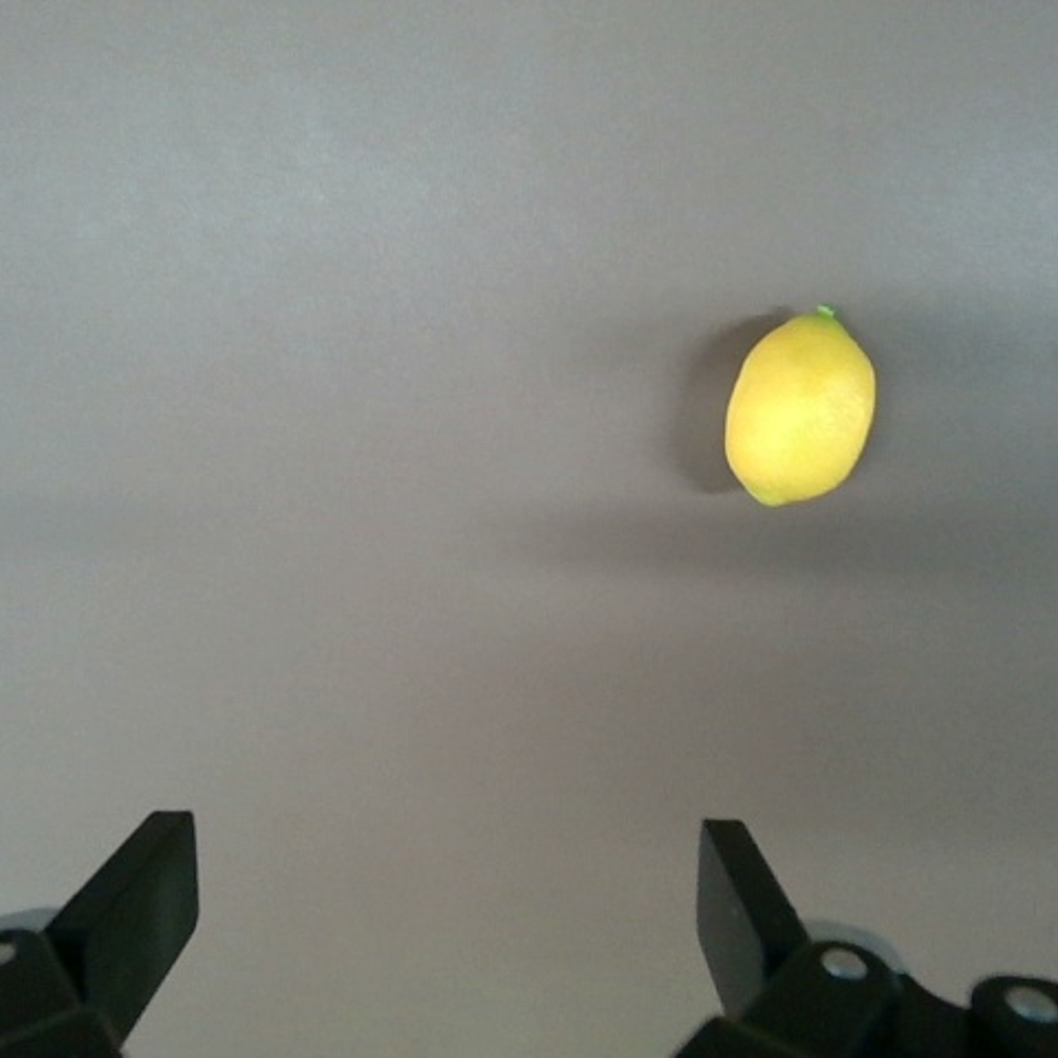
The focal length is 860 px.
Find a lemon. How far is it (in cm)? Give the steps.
Position in the image: (801, 397)
Edges: (730, 465), (867, 360)
Span in pixels = √((867 − 730)² + (465 − 360)²) = 173 px
True span ≈ 7.4 cm
Depth = focal length × true span ÷ span in pixels = 860 × 7.4 ÷ 173 = 36.8 cm
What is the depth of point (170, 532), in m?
0.473
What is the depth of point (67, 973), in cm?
10.5
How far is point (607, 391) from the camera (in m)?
0.434
